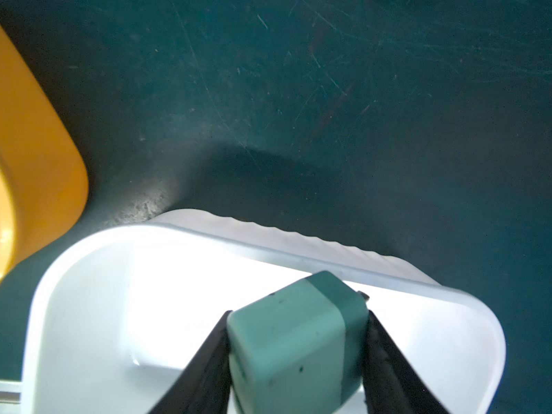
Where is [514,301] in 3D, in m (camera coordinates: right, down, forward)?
(0.225, 0.083, 0.209)

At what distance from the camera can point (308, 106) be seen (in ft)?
0.515

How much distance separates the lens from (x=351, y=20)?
0.481ft

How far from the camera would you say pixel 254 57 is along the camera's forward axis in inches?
5.83

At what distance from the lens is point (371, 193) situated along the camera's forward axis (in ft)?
0.573

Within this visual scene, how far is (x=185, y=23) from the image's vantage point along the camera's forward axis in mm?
141

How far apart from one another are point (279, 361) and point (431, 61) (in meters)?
0.197

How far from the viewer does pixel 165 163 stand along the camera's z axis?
159 millimetres

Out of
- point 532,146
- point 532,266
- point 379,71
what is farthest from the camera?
point 532,266

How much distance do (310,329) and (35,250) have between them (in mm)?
137

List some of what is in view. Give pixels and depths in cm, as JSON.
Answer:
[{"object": "mint plug", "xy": [291, 344], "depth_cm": 7.1}]

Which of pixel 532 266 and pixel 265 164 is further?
pixel 532 266

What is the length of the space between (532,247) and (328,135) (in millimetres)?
213

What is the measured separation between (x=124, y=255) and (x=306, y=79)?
16.1cm

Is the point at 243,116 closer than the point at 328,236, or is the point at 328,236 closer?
the point at 243,116

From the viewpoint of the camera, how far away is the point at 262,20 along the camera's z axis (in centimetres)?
14.3

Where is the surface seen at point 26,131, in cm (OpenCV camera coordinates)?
(-11.4, -3.2, 11.2)

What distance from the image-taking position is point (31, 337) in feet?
0.376
